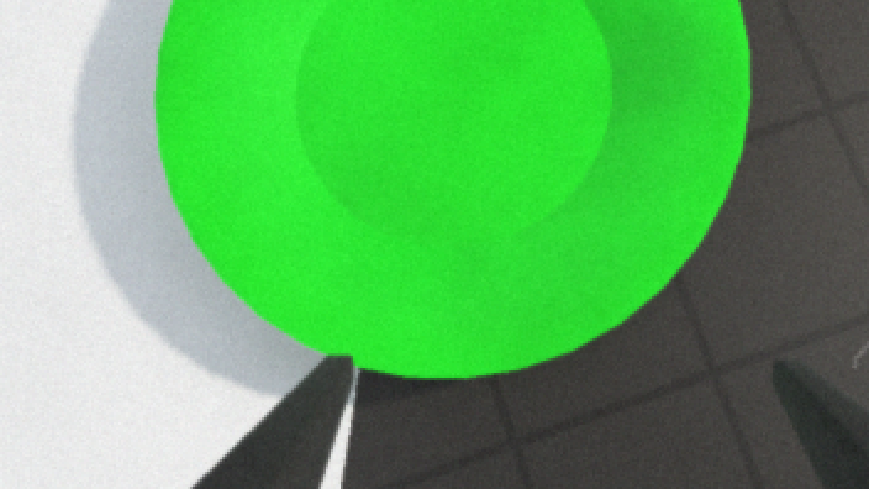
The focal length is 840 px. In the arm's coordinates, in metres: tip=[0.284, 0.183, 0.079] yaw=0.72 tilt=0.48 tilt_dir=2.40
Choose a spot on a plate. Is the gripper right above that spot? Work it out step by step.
Plate: pixel (453, 90)
Going straight down, the gripper lands at: (561, 365)
Error right in the image ≈ -0.031 m
Error up in the image ≈ 0.079 m
Image right, in the arm's axes = (cos(yaw), sin(yaw)) = (cos(0.72), sin(0.72)) = (0.752, 0.659)
Image up, in the arm's axes = (-sin(yaw), cos(yaw)) = (-0.659, 0.752)
Move = error right × image right + error up × image up = -0.031 × (0.752, 0.659) + 0.079 × (-0.659, 0.752) = (-0.075, 0.039) m
Target = tip + move = (0.284, 0.183) + (-0.075, 0.039) = (0.209, 0.222) m
Length of the move = √((-0.075)² + 0.039²) = 0.085 m
Lined up (within 0.02 m)? 0.085 ≥ 0.02, so no
